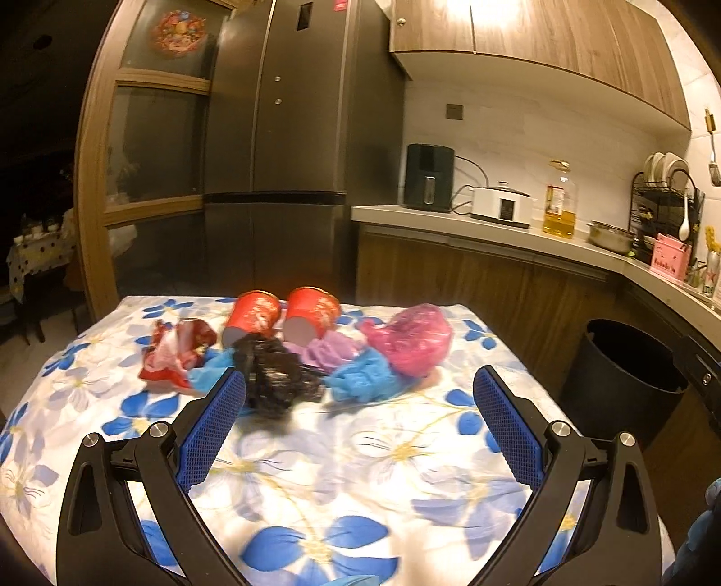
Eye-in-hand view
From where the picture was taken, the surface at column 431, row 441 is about 226 millimeters away.
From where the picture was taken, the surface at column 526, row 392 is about 309 millimeters away.
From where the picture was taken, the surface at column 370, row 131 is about 936 millimeters away.
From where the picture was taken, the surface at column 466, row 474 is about 190 millimeters away.
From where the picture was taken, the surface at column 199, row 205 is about 1116 millimeters away.
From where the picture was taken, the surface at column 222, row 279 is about 1162 millimeters away.
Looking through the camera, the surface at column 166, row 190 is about 994 millimeters away.
